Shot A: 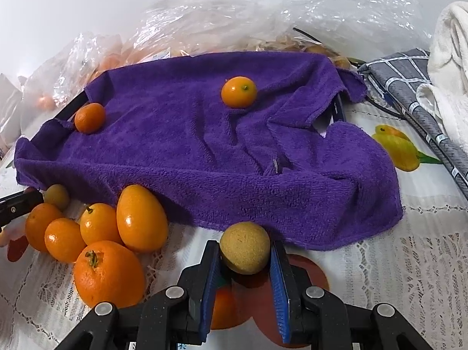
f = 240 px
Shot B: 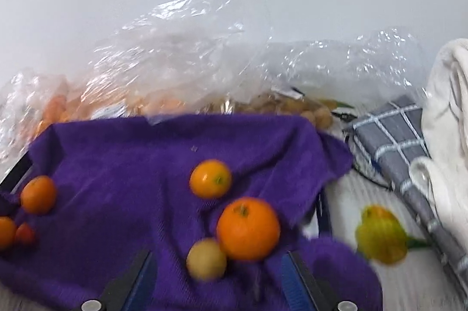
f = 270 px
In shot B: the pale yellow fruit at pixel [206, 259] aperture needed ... 27 millimeters.
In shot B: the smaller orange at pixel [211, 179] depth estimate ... 209 millimeters.
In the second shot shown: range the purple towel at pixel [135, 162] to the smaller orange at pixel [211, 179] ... 106 millimeters.
